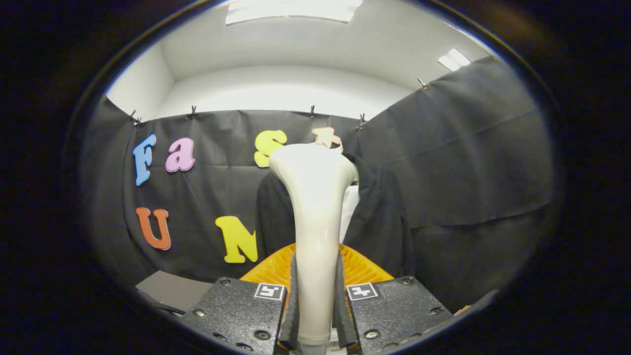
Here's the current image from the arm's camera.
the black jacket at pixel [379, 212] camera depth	15.5 in
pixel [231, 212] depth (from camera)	27.5 in
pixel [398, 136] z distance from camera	29.9 in
